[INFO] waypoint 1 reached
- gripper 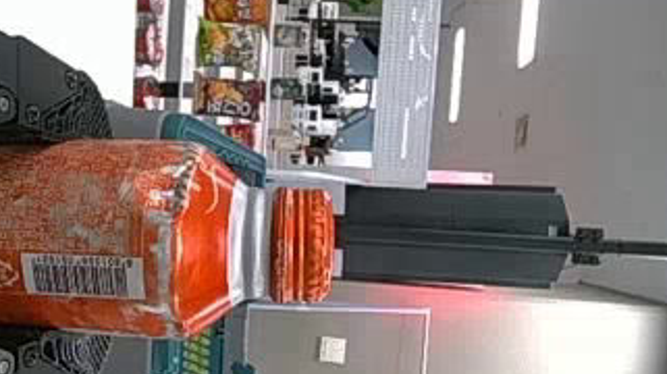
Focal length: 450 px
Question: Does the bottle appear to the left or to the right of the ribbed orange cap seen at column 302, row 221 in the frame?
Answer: Left

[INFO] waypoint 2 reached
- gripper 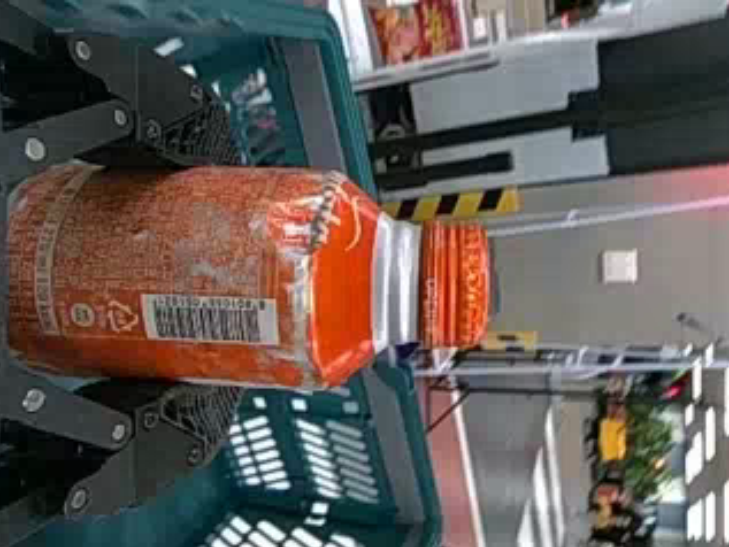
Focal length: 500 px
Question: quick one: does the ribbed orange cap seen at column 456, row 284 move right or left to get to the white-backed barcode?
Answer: Left

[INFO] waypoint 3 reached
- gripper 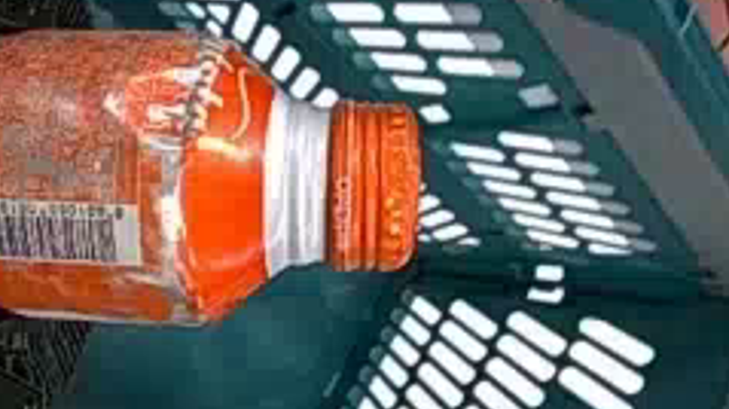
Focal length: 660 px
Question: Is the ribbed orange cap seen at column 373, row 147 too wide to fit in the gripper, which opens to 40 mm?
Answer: No

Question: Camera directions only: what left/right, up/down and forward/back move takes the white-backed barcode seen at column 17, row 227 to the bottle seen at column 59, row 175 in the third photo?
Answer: Right by 9 mm, up by 10 mm, back by 1 mm

